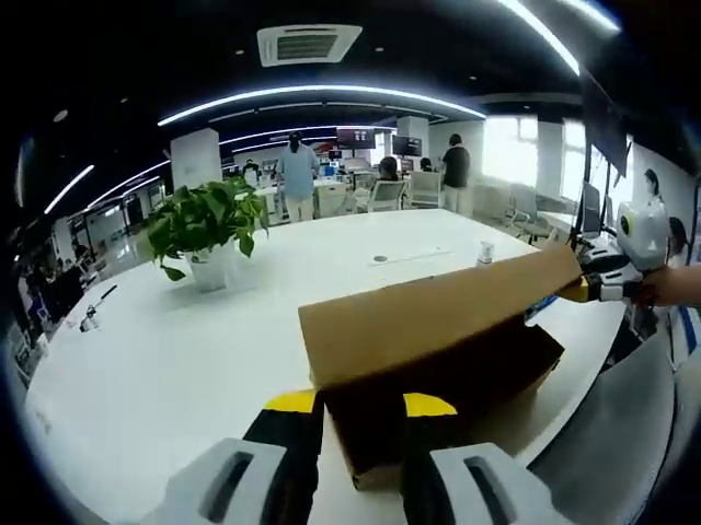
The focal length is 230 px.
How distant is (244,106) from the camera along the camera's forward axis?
3232mm

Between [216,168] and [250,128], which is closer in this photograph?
[216,168]

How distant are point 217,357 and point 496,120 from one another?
584.6 centimetres

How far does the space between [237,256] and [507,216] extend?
469.1 centimetres

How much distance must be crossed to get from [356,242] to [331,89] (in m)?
4.085

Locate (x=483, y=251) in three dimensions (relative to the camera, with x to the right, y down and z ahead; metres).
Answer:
(0.262, -0.074, 0.444)

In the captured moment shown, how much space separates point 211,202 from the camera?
401 mm

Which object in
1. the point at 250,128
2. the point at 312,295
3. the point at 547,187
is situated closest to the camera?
the point at 312,295

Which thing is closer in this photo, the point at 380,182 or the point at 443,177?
the point at 380,182

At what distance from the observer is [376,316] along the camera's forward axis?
4.75 inches

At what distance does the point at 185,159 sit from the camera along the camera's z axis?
3526 millimetres

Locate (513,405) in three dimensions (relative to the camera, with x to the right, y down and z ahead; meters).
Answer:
(0.212, 0.168, 0.240)

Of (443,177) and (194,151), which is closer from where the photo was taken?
(443,177)

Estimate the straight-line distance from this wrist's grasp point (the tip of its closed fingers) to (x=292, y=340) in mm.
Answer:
287

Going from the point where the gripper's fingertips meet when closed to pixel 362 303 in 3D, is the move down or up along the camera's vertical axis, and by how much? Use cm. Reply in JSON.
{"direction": "up", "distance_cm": 4.0}

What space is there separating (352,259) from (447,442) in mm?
627

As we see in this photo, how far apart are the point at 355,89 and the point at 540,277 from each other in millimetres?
4559

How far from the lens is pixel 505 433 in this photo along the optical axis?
0.675ft

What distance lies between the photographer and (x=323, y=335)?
11.3 cm

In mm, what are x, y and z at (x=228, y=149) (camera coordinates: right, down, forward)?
(-3670, -3754, 4755)

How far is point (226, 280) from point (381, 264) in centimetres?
43.6

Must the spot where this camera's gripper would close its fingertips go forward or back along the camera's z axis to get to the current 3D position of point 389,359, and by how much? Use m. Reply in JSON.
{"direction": "back", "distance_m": 0.023}

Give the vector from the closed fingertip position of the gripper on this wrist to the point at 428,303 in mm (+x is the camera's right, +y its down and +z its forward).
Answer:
(41, -40, 3)

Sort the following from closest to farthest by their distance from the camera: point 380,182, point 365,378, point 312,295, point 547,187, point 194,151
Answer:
point 365,378, point 312,295, point 380,182, point 547,187, point 194,151

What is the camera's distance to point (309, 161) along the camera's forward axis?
8.058 feet

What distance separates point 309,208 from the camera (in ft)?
9.185

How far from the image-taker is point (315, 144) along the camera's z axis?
555.9 centimetres
